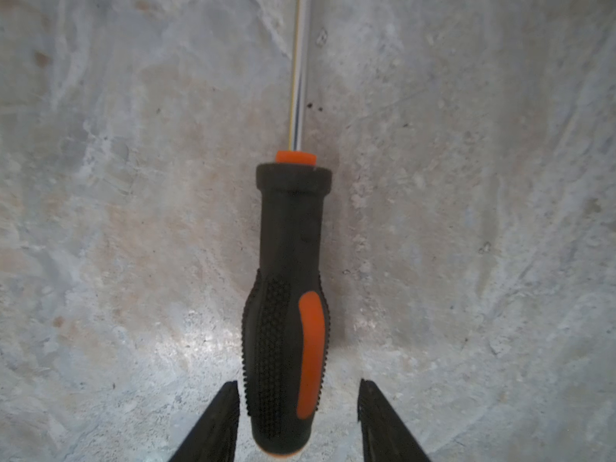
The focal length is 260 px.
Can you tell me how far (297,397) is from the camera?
8.3 cm

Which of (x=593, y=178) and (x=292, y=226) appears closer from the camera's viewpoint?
(x=292, y=226)

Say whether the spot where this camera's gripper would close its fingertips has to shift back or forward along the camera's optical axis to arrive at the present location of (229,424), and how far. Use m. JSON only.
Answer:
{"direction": "back", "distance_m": 0.017}

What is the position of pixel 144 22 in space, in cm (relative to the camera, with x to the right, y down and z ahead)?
(-5.6, -6.6, 9.0)

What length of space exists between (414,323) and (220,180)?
98 millimetres

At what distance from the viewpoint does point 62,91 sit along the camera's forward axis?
0.304 ft

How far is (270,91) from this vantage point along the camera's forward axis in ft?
0.312

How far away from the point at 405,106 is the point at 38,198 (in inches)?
5.64

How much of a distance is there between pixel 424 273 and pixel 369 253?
0.081 feet

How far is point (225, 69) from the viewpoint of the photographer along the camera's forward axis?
0.093 metres

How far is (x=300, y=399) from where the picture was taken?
8.4 cm

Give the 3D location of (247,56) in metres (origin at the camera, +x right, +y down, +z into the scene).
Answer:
(-0.021, -0.057, 0.093)

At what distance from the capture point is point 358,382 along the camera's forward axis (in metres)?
0.116

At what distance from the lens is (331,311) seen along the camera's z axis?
110mm

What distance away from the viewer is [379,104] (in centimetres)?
9.7

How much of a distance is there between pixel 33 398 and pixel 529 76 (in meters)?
0.242

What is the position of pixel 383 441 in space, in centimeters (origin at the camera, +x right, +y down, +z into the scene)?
(1.9, 5.0, 6.4)

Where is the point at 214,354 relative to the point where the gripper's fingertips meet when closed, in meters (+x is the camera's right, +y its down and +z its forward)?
(-0.038, -0.004, 0.021)

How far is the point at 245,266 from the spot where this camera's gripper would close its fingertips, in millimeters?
49

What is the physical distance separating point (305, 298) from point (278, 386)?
2.8 cm

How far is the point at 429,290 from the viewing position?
0.110 m

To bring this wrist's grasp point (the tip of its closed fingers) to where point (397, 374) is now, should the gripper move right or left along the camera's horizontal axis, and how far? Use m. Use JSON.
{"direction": "right", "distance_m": 0.045}

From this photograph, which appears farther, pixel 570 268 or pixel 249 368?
pixel 570 268

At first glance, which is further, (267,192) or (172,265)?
(172,265)

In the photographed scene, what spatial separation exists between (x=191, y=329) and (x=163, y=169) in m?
0.063
